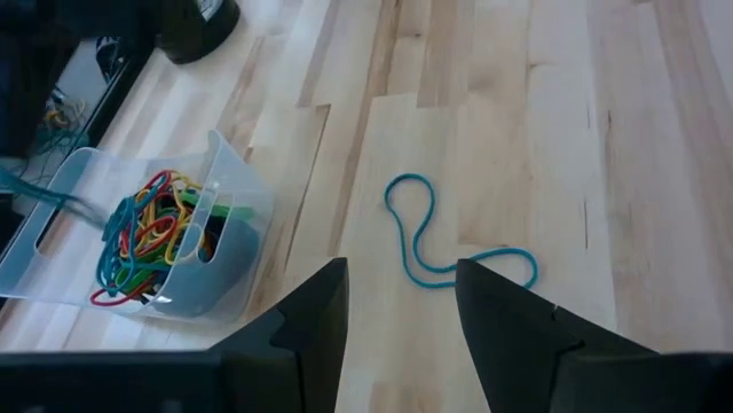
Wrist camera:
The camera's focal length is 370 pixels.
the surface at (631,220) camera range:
0.217 meters
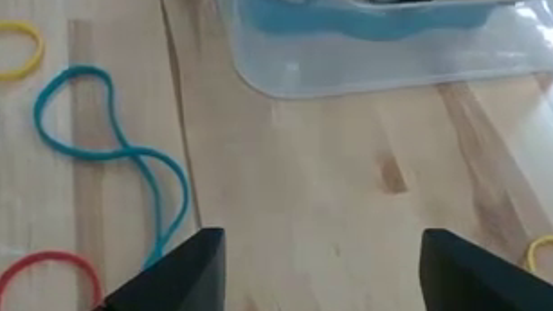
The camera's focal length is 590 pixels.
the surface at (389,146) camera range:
0.254 meters
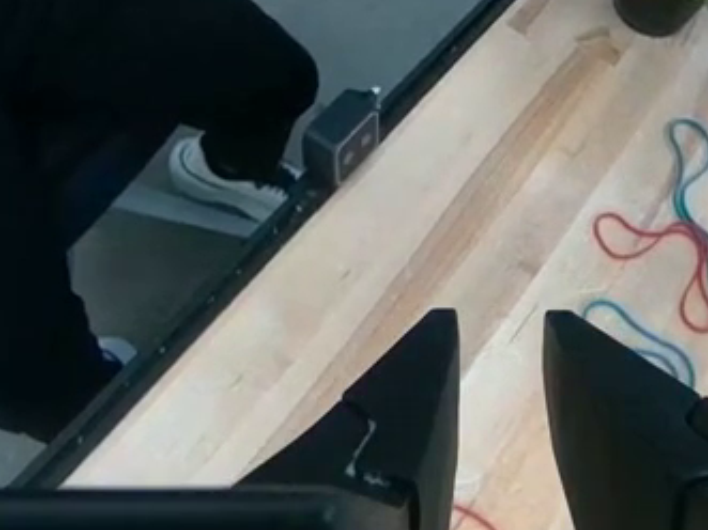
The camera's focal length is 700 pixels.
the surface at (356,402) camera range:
0.075 meters
